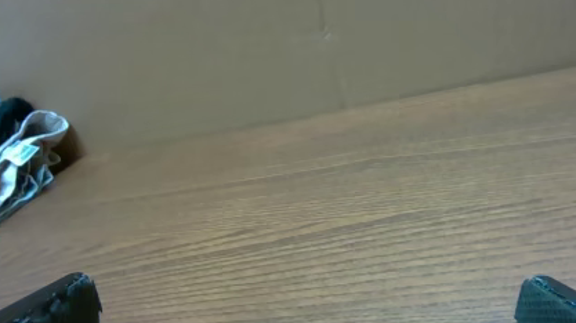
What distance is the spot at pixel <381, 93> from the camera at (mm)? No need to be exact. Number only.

615

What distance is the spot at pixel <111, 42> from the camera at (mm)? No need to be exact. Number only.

656

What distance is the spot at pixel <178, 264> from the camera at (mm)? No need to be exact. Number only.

441

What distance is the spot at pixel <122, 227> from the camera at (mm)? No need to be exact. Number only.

543

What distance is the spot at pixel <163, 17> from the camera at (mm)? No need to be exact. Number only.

617

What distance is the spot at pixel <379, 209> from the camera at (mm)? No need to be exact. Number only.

418

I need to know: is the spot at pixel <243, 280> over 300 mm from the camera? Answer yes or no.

yes

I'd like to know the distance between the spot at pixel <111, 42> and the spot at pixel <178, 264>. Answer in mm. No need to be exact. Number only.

381

